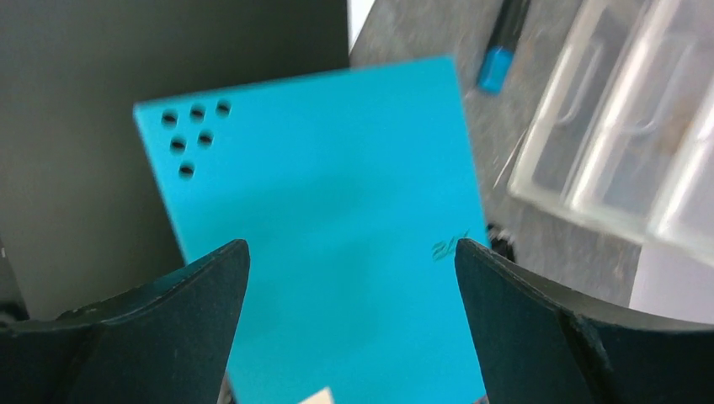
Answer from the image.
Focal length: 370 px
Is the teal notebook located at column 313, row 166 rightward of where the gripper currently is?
no
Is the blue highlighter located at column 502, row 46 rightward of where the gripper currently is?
yes
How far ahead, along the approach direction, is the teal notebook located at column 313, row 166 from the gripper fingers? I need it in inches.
3.7 in
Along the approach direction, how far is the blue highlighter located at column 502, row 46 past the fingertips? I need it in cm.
21.8 cm
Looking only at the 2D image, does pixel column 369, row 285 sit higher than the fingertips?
no
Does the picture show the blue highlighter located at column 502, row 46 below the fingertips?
no
